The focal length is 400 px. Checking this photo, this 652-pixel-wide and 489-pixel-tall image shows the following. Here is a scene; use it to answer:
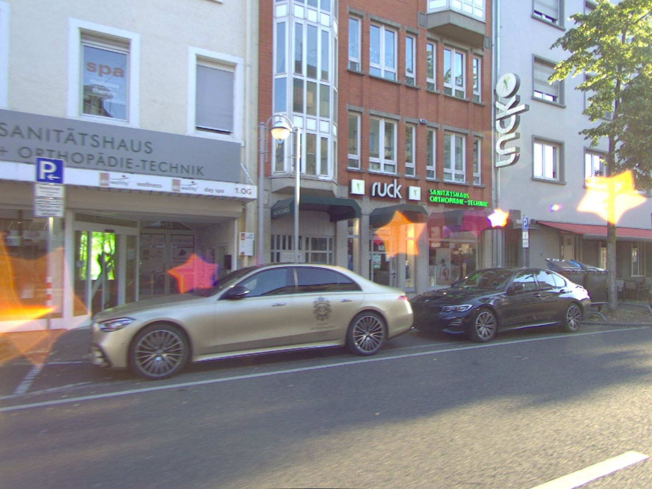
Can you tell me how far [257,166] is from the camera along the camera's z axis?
10508 mm

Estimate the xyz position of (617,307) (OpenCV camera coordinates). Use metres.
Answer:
(9.76, 2.01, 13.60)

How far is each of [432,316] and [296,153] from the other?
14.7 ft

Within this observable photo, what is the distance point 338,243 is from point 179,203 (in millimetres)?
4494

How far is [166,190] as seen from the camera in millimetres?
8835

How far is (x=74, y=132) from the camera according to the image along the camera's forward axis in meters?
7.52

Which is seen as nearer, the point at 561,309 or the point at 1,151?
the point at 1,151

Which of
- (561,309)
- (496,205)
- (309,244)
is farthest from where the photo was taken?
(496,205)

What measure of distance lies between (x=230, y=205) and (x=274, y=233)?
1635mm

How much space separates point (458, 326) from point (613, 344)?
2.62 metres

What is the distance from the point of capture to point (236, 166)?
9030mm

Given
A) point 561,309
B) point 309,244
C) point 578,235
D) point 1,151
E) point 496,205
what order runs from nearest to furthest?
point 1,151 → point 561,309 → point 309,244 → point 496,205 → point 578,235

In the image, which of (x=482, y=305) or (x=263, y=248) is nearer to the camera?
(x=482, y=305)

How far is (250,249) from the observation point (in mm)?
10299

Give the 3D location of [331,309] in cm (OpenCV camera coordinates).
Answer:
(9, 99, 638)

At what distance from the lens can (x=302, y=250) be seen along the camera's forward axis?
11.2 m

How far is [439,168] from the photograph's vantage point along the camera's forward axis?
531 inches

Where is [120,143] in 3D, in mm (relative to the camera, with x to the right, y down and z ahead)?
(-4097, -1938, 7942)

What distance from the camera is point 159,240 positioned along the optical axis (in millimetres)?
14409

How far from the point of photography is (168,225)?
47.8 ft

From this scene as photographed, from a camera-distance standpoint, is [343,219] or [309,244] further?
[309,244]

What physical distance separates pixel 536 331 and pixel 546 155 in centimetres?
1071

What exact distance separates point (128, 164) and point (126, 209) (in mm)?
1376
